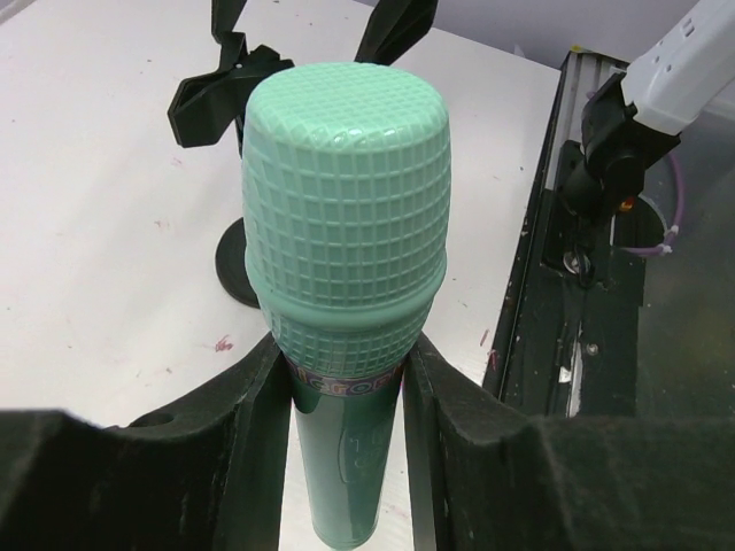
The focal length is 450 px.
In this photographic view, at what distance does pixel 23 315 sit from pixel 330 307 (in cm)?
43.4

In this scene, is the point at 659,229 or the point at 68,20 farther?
the point at 68,20

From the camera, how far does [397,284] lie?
3.50 inches

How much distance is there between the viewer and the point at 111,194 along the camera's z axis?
1.541 ft

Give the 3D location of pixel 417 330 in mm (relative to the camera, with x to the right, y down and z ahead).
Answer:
(11, 12, 109)

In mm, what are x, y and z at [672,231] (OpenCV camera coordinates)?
(355, -58, 523)

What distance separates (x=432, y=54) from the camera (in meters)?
0.643

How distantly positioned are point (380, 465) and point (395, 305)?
0.087m

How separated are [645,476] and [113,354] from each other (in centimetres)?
43.9

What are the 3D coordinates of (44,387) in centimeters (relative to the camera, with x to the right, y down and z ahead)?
(-27.3, 8.9, 37.2)

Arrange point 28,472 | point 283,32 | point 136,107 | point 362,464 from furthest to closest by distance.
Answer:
1. point 283,32
2. point 136,107
3. point 362,464
4. point 28,472

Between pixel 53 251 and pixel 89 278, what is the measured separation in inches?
1.92

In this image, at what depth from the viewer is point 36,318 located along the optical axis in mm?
399

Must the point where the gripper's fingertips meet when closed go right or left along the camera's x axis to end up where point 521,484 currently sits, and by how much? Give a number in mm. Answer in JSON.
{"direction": "right", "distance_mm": 21}

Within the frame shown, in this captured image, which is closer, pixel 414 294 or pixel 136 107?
pixel 414 294

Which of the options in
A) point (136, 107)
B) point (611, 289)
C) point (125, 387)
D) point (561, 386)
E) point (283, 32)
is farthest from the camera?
point (283, 32)

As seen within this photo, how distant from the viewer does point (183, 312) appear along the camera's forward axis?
0.417 m

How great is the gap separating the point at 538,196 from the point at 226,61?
0.400m

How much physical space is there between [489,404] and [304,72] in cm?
7.2

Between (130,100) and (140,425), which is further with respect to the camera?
(130,100)

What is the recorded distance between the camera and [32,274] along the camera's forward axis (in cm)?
41.8

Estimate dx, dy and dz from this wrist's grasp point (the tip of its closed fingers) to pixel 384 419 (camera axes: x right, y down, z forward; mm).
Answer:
(10, 23, -15)

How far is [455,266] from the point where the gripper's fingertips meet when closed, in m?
0.342

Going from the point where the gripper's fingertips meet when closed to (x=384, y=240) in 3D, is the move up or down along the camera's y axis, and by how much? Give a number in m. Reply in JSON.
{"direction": "up", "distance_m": 0.026}

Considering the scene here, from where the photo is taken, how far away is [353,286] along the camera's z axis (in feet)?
0.283

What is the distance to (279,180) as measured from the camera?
76 millimetres

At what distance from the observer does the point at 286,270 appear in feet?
0.287
